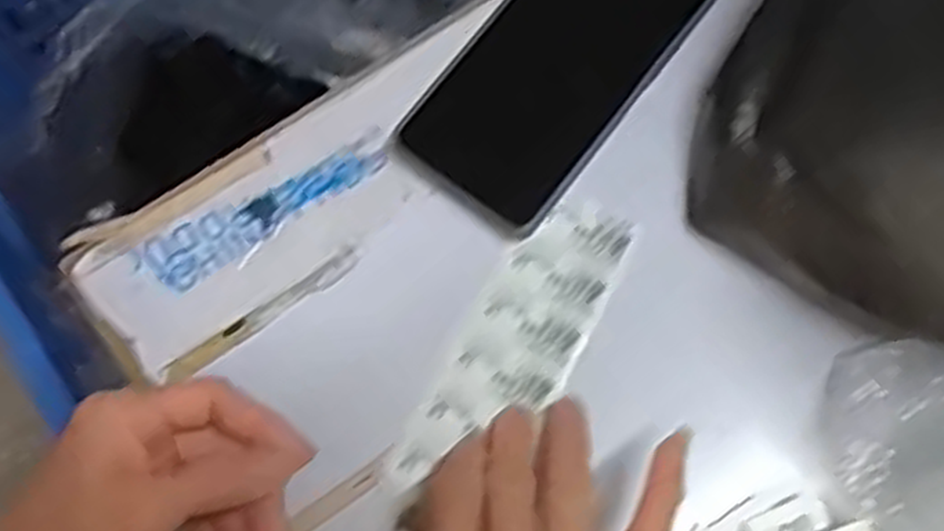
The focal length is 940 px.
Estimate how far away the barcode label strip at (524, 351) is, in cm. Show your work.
Endpoints: (564, 207), (406, 497)
Actual size ~ 14.6 cm
Size in the image = sqrt((564 - 406)**2 + (497 - 207)**2) = 330 px
Depth = focal length * actual size / size in the image = 940 * 14.6 / 330 = 41.6 cm
